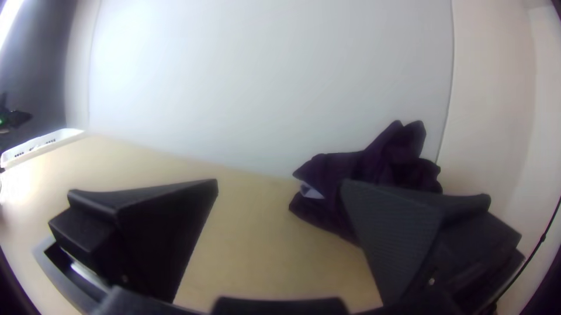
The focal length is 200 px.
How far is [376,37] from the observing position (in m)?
0.566

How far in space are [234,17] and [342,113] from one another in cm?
50.8

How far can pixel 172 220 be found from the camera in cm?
6.3

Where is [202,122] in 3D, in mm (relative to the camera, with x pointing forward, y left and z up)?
(716, 295, 42)

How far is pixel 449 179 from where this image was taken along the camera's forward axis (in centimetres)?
62.7

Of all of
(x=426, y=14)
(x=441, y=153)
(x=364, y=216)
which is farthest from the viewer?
(x=441, y=153)

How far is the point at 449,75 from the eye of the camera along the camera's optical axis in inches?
21.32

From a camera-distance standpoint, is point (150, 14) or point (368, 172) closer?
point (368, 172)

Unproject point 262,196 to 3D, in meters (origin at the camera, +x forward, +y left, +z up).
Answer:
(0.476, 0.046, -0.155)

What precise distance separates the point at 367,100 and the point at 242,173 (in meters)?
0.465

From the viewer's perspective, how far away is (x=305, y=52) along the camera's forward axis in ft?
2.013

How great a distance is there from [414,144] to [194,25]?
31.28 inches

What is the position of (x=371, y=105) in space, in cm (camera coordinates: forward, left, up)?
(62.0, -30.2, 9.4)

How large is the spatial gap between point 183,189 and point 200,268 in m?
0.260

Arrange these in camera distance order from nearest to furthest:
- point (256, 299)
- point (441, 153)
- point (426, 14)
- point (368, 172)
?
1. point (256, 299)
2. point (368, 172)
3. point (426, 14)
4. point (441, 153)

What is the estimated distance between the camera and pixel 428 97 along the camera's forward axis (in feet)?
1.899

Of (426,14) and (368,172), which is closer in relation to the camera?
(368,172)

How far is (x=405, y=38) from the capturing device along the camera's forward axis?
548 mm

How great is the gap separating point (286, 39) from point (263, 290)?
2.184 feet

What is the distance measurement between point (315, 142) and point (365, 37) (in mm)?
404

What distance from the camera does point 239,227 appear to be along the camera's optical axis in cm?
35.4

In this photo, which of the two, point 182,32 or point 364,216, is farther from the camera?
point 182,32

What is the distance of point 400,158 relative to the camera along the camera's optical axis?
25.1 centimetres
